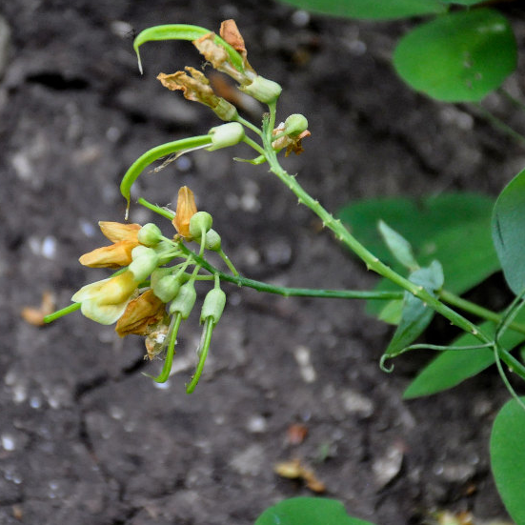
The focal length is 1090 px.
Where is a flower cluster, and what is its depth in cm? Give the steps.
Location: (153, 280)
Endpoints: (158, 379), (181, 188)
Span in the image = sqrt((181 - 158)^2 + (379 - 188)^2) = 192 px
Physical span ≈ 3.8 cm
Depth = focal length * physical span / span in the image = 1090 * 3.8 / 192 = 21.6 cm
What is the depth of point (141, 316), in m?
0.22
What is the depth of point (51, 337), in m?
0.31
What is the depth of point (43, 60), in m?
0.33
